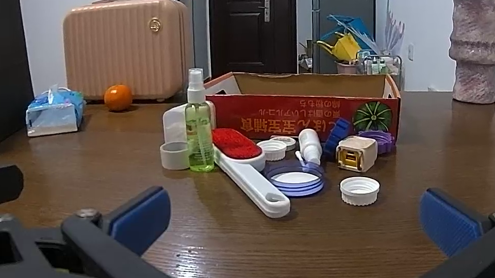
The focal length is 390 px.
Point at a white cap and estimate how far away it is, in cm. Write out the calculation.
Position in the image: (196, 94)
Edge pixels: (196, 68), (196, 103)
Size in the image = 103 − 68 = 35 px
Physical size ≈ 4.2 cm
Distance from the camera = focal length × physical size ÷ size in the image = 390 × 4.2 ÷ 35 = 46.8 cm
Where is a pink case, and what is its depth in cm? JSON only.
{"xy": [133, 41], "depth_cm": 81.0}
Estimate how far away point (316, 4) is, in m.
3.344
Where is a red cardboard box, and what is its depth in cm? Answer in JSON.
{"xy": [262, 106], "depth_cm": 58.0}
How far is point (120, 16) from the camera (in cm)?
79.7
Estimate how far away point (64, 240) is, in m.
0.080
